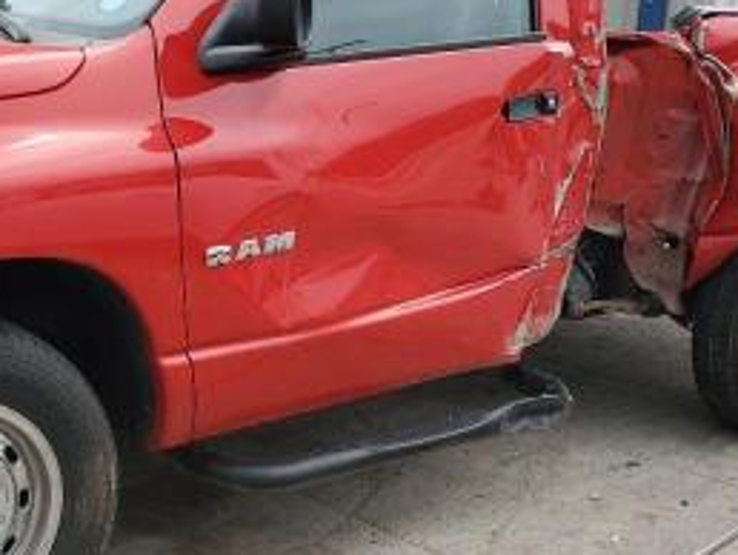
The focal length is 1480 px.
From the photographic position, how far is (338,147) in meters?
3.79

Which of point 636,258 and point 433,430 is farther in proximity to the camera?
point 636,258

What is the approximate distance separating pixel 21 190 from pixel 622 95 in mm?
2864

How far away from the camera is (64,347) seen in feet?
11.8

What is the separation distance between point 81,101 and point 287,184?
0.59m

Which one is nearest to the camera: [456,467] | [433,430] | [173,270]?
[173,270]

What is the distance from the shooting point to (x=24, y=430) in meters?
3.25

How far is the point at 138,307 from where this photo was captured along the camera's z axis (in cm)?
341

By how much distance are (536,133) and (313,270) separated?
38.5 inches

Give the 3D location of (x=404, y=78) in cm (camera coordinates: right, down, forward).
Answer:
(9, -53, 399)

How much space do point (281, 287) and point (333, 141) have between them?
396mm

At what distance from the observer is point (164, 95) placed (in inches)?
136

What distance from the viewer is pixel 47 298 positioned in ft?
11.5

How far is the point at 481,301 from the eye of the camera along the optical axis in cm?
435

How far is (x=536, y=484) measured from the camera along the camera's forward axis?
16.3 feet

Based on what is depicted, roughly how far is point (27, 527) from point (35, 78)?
1.03 m

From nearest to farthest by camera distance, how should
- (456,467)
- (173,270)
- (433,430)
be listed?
(173,270), (433,430), (456,467)

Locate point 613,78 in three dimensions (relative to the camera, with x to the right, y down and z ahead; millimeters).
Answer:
(858, -706, 5442)

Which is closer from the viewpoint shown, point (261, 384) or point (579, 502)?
point (261, 384)

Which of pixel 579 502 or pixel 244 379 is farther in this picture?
pixel 579 502

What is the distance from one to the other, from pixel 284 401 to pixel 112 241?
0.75m

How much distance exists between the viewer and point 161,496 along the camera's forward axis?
4.64 meters

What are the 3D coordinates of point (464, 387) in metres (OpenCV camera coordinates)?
(0.34, 0.40, 5.44)
